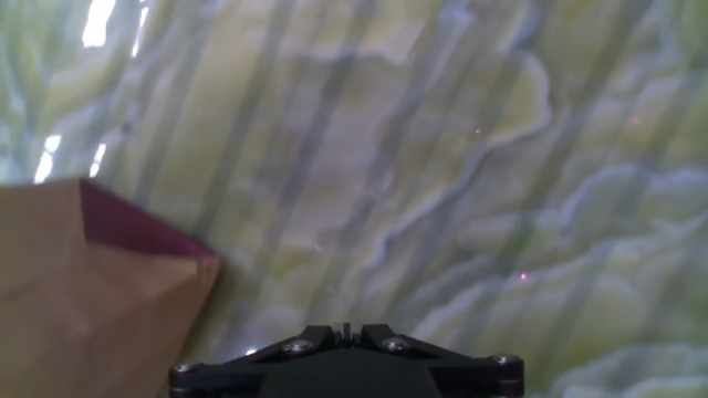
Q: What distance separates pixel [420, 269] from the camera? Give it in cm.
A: 27.0
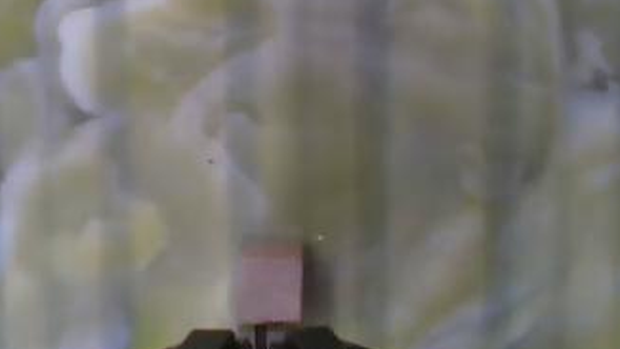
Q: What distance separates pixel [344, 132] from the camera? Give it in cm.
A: 26.5
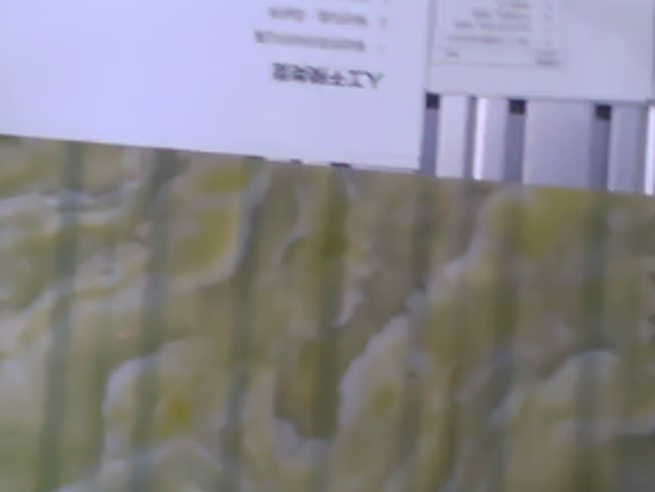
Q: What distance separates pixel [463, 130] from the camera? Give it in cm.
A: 45.5
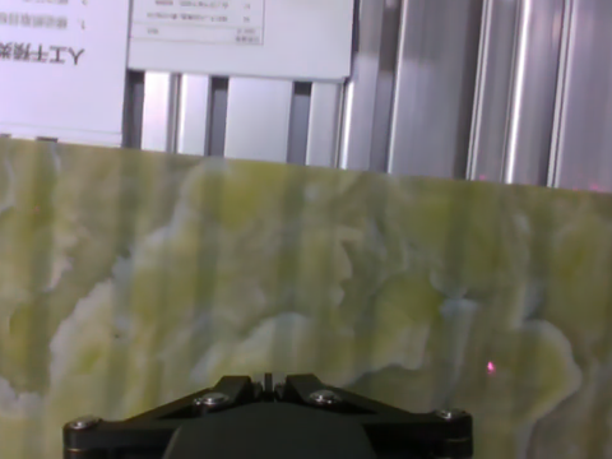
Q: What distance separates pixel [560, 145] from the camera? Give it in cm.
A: 28.3
